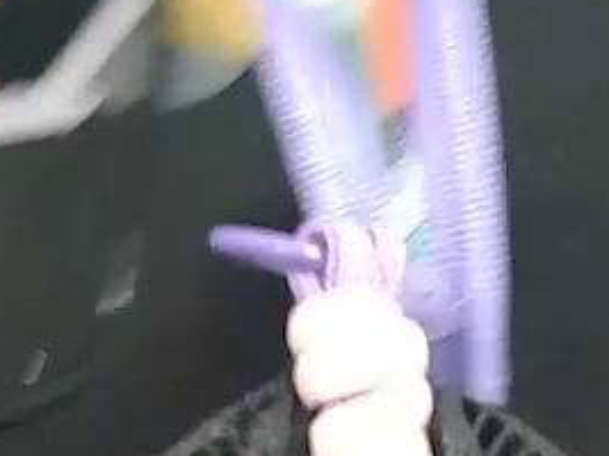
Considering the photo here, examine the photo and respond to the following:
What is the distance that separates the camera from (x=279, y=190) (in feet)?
1.021

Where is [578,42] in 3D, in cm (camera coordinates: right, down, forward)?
(9.0, -6.2, 33.4)

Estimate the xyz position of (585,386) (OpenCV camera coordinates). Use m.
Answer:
(0.086, 0.049, 0.307)

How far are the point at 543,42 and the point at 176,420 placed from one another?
0.544 ft

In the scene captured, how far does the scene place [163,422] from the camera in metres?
0.290

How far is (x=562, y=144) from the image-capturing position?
12.79 inches

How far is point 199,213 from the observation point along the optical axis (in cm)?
30.6

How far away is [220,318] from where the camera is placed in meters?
0.300

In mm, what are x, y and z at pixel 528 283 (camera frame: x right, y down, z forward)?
(69, 17, 312)

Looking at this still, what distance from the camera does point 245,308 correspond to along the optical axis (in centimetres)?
30.1

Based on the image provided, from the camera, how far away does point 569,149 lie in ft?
1.066

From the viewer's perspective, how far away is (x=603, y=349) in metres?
0.311

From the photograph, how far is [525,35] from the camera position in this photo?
33.1cm
